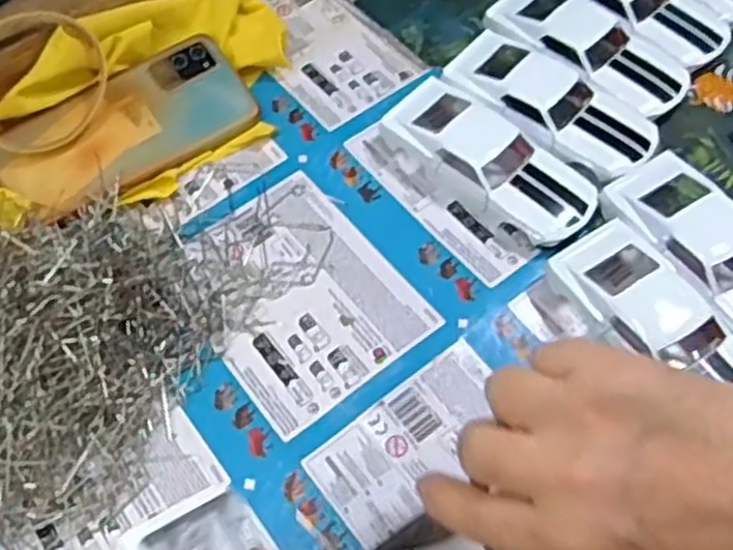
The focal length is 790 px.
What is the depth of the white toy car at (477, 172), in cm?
47.2
